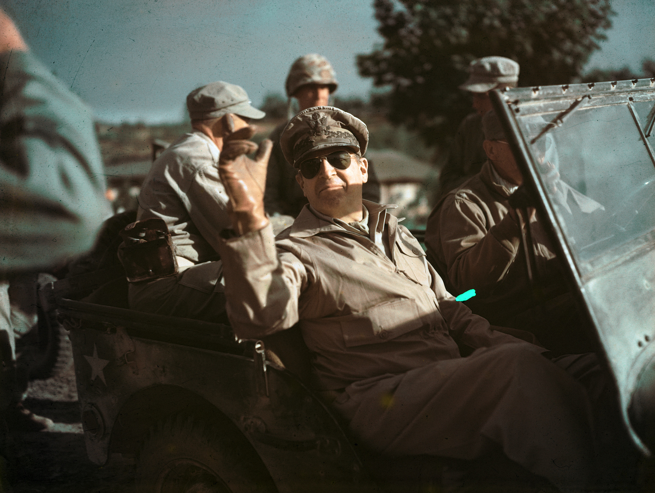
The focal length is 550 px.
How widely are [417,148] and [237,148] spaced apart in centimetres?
975

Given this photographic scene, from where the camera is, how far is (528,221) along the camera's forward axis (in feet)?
6.12

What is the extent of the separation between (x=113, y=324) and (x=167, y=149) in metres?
1.25

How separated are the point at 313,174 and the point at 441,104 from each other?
23.9 ft

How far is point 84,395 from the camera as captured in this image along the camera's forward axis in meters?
2.55

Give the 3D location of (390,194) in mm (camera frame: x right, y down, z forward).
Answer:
(1297, -1078, 11352)

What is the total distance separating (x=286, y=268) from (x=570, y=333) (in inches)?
61.2

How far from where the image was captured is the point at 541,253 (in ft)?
9.21

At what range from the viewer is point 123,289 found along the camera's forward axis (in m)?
2.94

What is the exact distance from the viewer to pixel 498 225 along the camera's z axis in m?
2.43

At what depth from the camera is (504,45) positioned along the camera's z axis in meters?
8.17

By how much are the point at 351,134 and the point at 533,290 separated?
0.97 m

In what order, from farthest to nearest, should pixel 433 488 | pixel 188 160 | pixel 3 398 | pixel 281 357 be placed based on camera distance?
pixel 3 398 > pixel 188 160 > pixel 281 357 > pixel 433 488

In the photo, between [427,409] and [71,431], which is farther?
[71,431]

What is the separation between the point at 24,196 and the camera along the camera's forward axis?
2096 millimetres

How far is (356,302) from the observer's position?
2.04 meters

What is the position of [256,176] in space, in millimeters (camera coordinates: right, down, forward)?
(-215, -211, 1666)

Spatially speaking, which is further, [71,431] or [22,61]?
[71,431]

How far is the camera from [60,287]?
2.82 m

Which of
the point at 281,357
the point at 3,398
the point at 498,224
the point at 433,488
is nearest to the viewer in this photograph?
the point at 433,488

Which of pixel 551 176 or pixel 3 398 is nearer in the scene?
pixel 551 176

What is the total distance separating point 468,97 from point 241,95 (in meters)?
6.06

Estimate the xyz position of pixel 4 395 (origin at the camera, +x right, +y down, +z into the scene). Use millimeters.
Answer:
(-2250, 1037, 3840)
